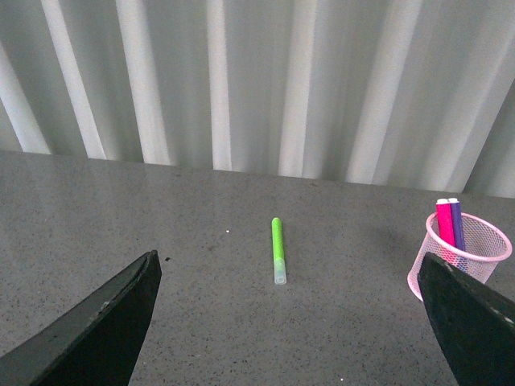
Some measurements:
Q: What's the along-axis gap between the gripper tips and the cup at <463, 260> in m? A rough figure will do.
A: Around 0.20 metres to go.
Q: In this picture, the cup at <463, 260> is left of the gripper or right?
A: Right!
